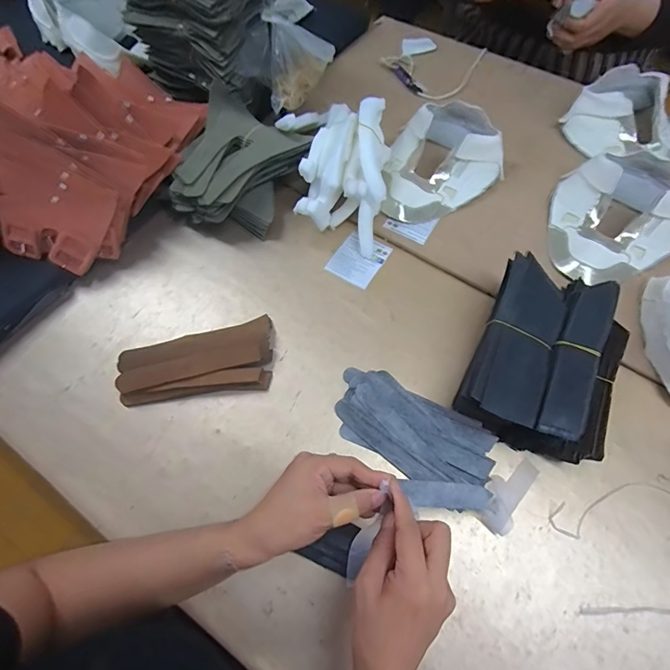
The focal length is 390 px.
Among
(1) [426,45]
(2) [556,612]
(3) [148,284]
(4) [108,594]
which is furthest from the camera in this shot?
(1) [426,45]

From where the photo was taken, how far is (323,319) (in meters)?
0.559

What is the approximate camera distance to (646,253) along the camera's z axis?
57.1 cm

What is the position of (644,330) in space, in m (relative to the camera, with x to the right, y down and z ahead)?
(0.412, -0.006, 0.525)

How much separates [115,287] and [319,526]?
46.0 centimetres

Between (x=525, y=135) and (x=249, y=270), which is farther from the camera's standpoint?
(x=525, y=135)

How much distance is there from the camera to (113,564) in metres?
0.320

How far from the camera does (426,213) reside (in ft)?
2.035

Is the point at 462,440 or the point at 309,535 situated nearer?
the point at 309,535

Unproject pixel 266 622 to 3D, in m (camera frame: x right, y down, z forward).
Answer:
(-0.070, 0.292, 0.402)

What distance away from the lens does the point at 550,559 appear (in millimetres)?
426

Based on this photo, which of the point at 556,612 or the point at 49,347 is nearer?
the point at 556,612

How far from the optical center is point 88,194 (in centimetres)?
53.2

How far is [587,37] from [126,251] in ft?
2.826

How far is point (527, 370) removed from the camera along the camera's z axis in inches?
16.86

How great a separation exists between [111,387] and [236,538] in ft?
0.974

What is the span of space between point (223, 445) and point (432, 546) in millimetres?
275

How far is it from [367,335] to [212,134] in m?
0.375

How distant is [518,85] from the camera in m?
0.741

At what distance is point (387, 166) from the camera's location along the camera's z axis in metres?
0.656

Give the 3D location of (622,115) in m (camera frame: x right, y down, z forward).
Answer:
(0.467, -0.357, 0.641)

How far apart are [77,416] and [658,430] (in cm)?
72.0

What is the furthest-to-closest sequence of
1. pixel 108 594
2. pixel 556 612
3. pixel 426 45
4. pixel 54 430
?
pixel 426 45
pixel 54 430
pixel 556 612
pixel 108 594
